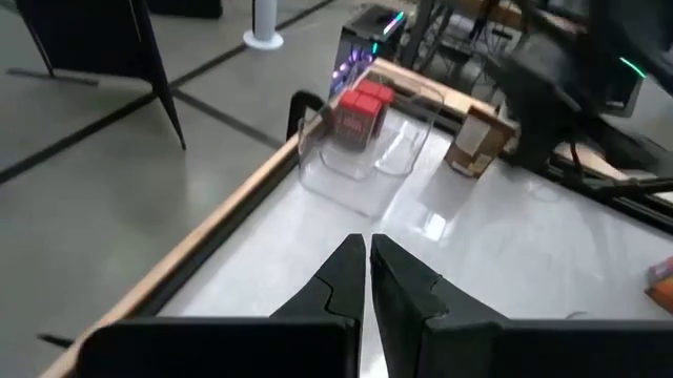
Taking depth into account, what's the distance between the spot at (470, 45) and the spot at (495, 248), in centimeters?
236.2 cm

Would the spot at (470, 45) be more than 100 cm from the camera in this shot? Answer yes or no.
yes

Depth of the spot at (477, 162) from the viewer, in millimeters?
583 mm

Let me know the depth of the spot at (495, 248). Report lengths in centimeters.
51.9 cm

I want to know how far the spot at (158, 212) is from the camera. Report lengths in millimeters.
1445 mm

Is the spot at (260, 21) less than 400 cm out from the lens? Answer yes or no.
yes

